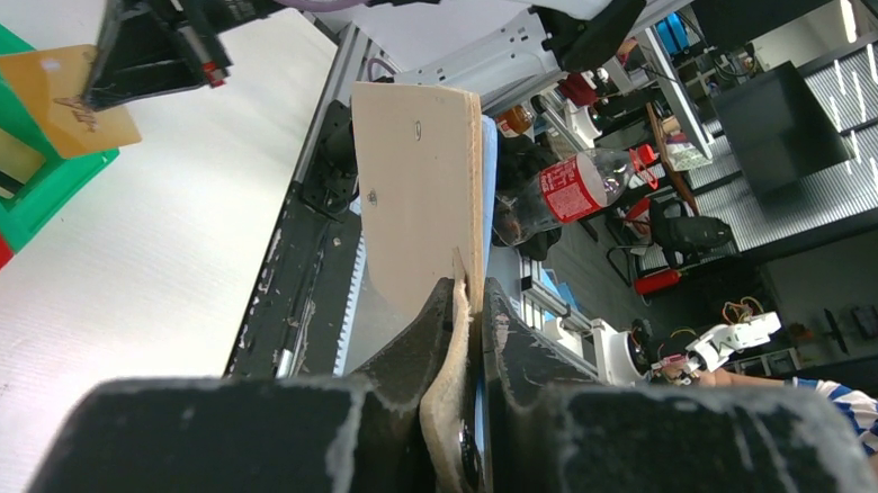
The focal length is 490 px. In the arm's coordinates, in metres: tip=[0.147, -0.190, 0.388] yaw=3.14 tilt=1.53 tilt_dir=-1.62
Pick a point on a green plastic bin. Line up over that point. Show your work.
Green plastic bin: at (20, 214)
Spot straight below the gripper: (72, 454)
Gap right in the image ≈ -0.102 m
Gap up in the image ≈ 0.138 m
Image right, in the arm's axes = (cos(yaw), sin(yaw)) = (cos(3.14), sin(3.14)) = (-1.000, 0.002)
Image up, in the arm's axes = (-sin(yaw), cos(yaw)) = (-0.002, -1.000)
Move = gap right · image right + gap up · image up = -0.102 · (-1.000, 0.002) + 0.138 · (-0.002, -1.000) = (0.102, -0.138) m
Target = tip + move = (0.147, -0.190) + (0.102, -0.138) = (0.249, -0.328) m
Distance to move = √(0.102² + (-0.138)²) = 0.172 m
Lined up already (within 0.02 m)? 0.172 ≥ 0.02, so no
